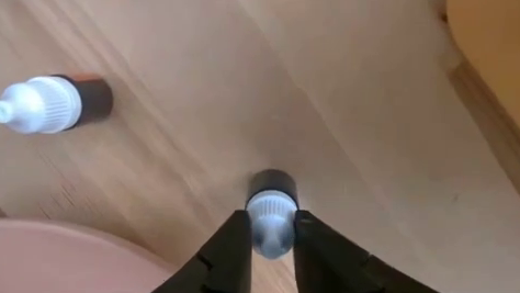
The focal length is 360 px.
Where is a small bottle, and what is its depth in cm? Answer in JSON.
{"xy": [55, 102], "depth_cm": 10.4}
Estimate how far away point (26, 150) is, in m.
0.147
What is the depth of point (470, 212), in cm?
13.2
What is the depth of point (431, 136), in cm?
12.7
